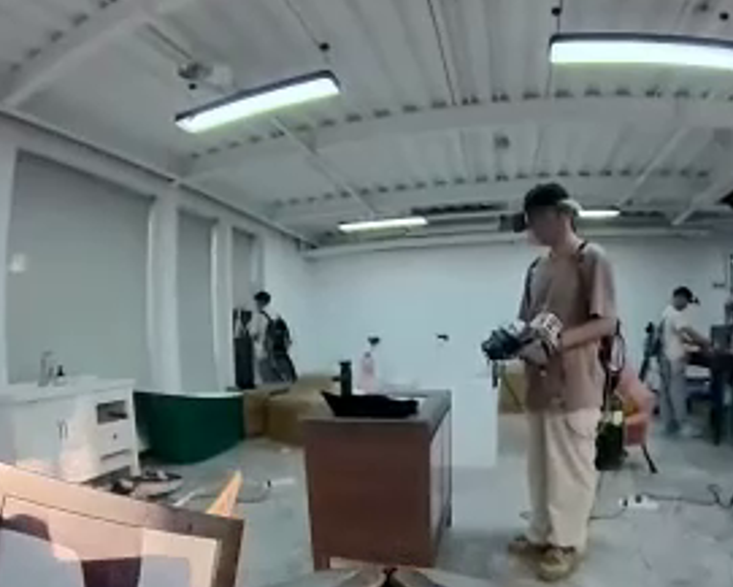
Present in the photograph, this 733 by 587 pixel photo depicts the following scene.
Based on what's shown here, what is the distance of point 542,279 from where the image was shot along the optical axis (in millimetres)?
1491

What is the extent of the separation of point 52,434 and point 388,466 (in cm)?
232.9

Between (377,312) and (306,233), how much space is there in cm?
125.9

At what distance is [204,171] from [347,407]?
317.9 cm

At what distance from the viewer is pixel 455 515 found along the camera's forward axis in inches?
70.20

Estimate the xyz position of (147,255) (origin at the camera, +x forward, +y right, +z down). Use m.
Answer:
(4.018, -2.244, -0.442)

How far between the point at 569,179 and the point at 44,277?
5.00 meters

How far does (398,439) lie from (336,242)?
3.77 meters

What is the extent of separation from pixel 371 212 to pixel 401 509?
3701mm

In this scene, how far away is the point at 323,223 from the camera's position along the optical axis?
4664 mm

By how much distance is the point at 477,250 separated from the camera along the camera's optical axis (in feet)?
14.49

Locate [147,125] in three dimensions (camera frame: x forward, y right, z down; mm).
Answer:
(3193, -1806, -1440)

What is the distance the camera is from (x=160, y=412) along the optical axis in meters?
3.25

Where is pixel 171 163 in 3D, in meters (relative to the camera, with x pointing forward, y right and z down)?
(3.746, -1.839, -1.274)

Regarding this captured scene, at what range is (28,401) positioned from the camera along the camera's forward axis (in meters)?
2.10

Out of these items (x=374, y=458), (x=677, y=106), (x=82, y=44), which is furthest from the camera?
(x=677, y=106)

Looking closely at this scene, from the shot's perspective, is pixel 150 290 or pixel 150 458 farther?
pixel 150 290

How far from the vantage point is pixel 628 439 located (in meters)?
2.38

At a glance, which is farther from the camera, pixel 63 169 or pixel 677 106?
pixel 63 169

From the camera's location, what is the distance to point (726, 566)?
3.204ft

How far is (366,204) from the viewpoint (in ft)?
14.98

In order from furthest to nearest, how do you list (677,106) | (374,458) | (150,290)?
1. (150,290)
2. (677,106)
3. (374,458)

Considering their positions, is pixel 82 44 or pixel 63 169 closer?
pixel 82 44
